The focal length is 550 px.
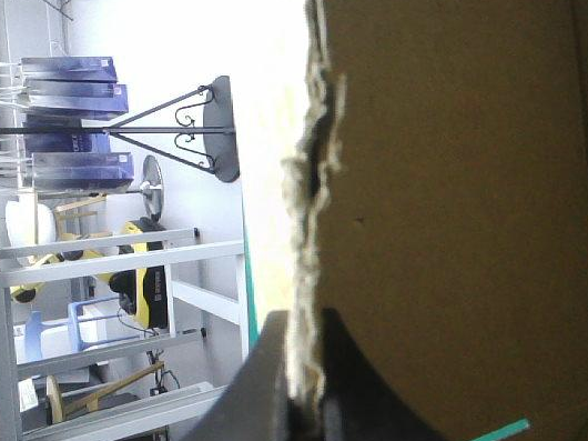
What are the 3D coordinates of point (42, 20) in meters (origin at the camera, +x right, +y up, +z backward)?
(-2.427, 1.936, -5.329)

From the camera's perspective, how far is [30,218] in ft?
13.709

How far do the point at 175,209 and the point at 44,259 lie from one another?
87.7 cm

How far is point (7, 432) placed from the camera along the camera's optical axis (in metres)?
1.886

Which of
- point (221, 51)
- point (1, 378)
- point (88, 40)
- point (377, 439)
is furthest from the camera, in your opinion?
point (88, 40)

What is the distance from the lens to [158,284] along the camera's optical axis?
3761 millimetres

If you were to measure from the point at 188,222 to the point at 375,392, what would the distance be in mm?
3549

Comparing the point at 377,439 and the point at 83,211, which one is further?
the point at 83,211

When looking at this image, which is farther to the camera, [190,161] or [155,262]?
[190,161]

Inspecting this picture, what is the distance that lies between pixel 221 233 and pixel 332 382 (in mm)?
3020

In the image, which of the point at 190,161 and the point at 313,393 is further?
the point at 190,161

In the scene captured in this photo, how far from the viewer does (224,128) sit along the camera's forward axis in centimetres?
284.9

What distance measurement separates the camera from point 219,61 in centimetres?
288.1

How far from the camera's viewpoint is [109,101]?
259.5 cm

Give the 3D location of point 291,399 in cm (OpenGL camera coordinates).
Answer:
(0.0, -2.7, -8.5)

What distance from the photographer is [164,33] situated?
349.1 cm

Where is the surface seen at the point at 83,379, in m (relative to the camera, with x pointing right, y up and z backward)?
(-1.812, -1.368, -4.825)

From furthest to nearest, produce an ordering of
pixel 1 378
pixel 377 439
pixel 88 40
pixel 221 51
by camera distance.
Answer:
pixel 88 40
pixel 221 51
pixel 1 378
pixel 377 439

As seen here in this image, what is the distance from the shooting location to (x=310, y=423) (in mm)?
88

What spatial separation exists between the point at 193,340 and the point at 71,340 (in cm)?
176.0

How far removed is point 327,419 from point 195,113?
3.238 metres

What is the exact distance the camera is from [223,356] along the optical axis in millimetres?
3183

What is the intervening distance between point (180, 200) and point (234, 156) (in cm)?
89.2
